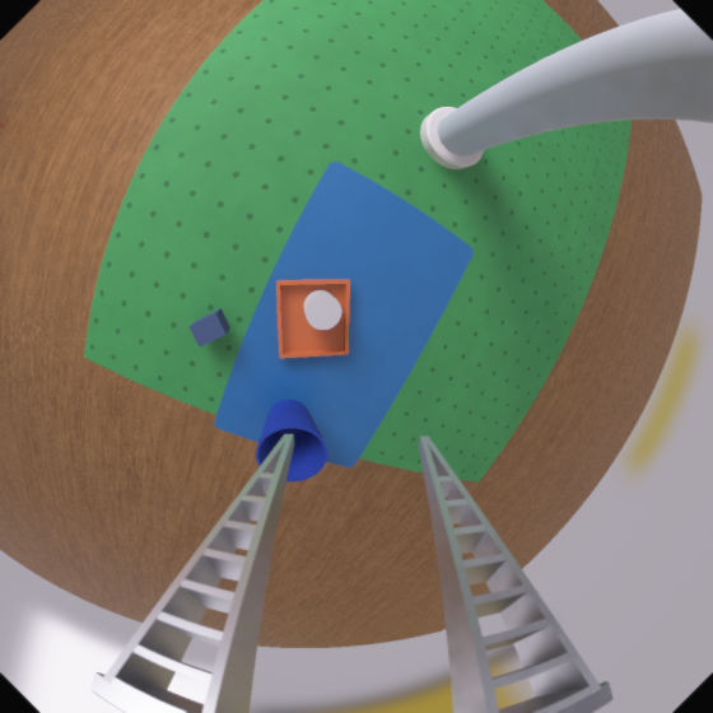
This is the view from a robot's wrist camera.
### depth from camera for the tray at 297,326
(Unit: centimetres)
35.3

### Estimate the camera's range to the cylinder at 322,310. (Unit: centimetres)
31.6

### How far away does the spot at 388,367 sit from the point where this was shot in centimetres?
40.5

